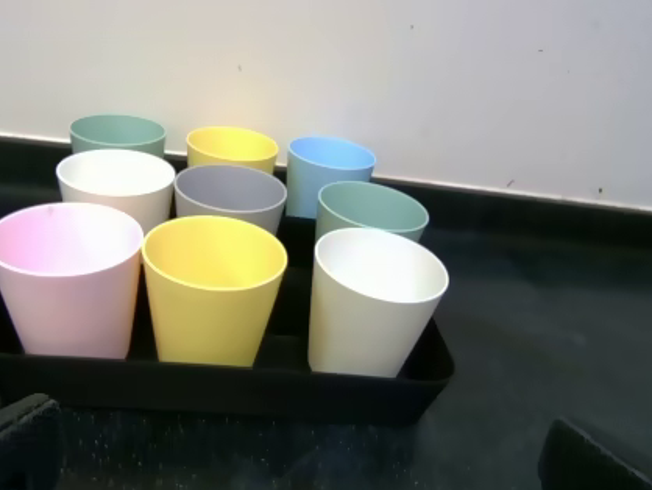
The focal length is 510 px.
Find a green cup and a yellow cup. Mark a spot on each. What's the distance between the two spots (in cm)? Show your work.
Green cup: at (105, 127), depth ≈ 43.5 cm
Yellow cup: at (216, 258), depth ≈ 29.8 cm
Gap in the image plane ≈ 16.4 cm
Depth gap = 43.5 - 29.8 = 13.7 cm
Distance = √(gap in the image plane² + depth gap²) = √(16.4² + 13.7²) = 21.4 cm
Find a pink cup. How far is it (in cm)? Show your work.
Location: (63, 247)
Edges: (57, 355), (65, 204)
Size in pixels = √((65 - 57)² + (355 - 204)²) = 151 px
True size ≈ 8.1 cm
Depth = focal length · true size / size in pixels = 510 · 8.1 / 151 = 27.4 cm
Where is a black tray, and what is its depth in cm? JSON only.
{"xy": [275, 389], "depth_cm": 26.9}
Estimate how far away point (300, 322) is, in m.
0.341
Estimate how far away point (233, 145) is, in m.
0.444
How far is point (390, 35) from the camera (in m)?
0.422
